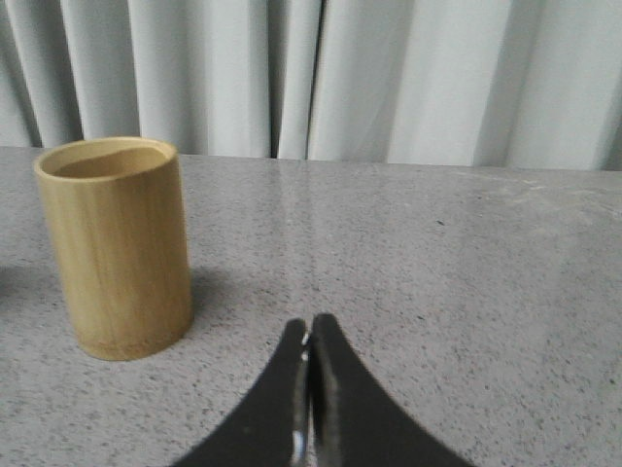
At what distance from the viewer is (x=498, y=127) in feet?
2.204

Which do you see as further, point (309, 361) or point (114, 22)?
point (114, 22)

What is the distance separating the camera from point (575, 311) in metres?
0.375

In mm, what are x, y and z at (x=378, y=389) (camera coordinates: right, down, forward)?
(12, 28, 80)

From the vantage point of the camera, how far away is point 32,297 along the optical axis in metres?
0.376

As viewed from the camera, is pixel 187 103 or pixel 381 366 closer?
pixel 381 366

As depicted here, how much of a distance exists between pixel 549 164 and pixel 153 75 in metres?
0.569

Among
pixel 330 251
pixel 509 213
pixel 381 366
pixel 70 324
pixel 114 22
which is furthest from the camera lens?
pixel 114 22

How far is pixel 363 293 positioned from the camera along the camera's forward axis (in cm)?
39.1

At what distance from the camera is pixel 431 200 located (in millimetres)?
564

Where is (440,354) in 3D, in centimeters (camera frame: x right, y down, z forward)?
(9.0, 9.0, 32.7)

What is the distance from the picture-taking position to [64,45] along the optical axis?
2.225ft

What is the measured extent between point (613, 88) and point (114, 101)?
2.215 ft

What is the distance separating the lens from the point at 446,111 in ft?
2.156

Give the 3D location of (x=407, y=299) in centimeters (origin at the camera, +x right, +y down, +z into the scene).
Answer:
(8.0, 6.1, 38.4)

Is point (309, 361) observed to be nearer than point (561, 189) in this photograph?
Yes

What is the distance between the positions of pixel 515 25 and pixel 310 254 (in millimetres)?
405

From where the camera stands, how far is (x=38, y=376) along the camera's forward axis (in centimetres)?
30.1

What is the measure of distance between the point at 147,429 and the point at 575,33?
2.138ft

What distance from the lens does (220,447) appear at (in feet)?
0.213

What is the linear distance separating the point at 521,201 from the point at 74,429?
50.3cm

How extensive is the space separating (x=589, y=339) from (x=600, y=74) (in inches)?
16.65

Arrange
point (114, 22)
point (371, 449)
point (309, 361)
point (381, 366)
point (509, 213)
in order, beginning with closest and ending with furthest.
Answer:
1. point (371, 449)
2. point (309, 361)
3. point (381, 366)
4. point (509, 213)
5. point (114, 22)
